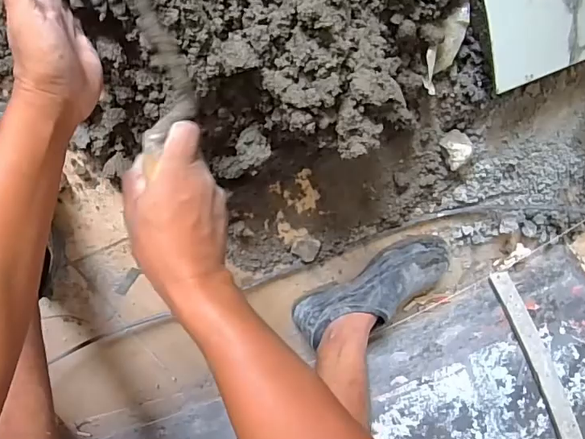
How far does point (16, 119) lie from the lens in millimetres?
271

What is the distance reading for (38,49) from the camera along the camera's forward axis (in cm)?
27.1

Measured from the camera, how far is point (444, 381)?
0.81 meters

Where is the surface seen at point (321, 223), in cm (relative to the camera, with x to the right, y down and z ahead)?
(4.2, 0.5, 70.7)

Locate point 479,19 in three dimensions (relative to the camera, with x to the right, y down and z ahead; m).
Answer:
(0.233, -0.228, 0.519)

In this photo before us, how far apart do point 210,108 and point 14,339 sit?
0.991ft

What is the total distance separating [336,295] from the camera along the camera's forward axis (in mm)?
756

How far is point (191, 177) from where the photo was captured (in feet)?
1.19

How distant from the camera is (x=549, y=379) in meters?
0.72

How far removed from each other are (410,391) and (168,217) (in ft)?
2.07

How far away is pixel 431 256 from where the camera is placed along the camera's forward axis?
0.74m

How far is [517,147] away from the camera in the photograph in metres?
0.70

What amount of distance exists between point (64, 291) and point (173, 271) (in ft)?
1.38

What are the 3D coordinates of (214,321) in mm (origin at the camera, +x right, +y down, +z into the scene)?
(-56, 73, 349)

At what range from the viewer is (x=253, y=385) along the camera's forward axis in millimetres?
335
